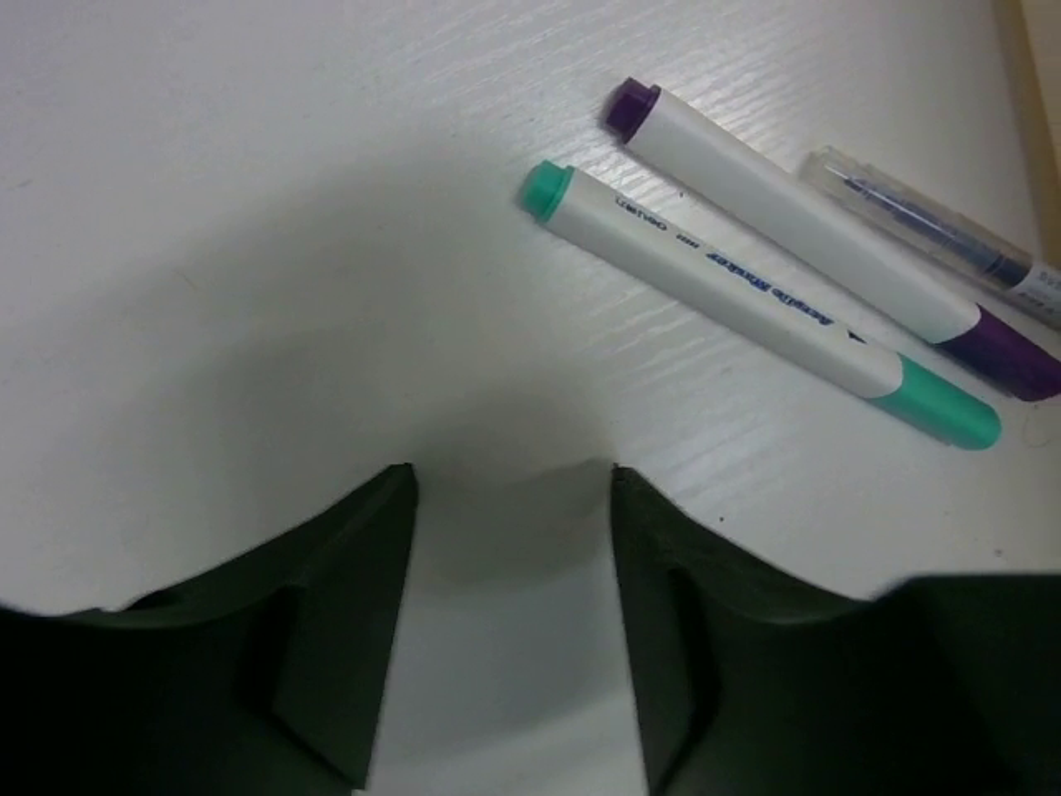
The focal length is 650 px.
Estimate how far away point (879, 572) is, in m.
0.165
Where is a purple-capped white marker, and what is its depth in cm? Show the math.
Location: (665, 131)
Endpoints: (820, 270), (853, 218)
Span in the image = √((853 − 820)² + (270 − 218)²) = 62 px
Actual span ≈ 1.3 cm
Depth = focal length × actual span ÷ span in the image = 650 × 1.3 ÷ 62 = 13.6 cm
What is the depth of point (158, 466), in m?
0.145
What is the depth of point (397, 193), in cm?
13.5
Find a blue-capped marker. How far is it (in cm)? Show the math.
Location: (572, 203)
Endpoints: (746, 336), (776, 283)
Span in the image = √((776 − 746)² + (336 − 283)²) = 61 px
Actual span ≈ 1.3 cm
Depth = focal length × actual span ÷ span in the image = 650 × 1.3 ÷ 61 = 13.9 cm
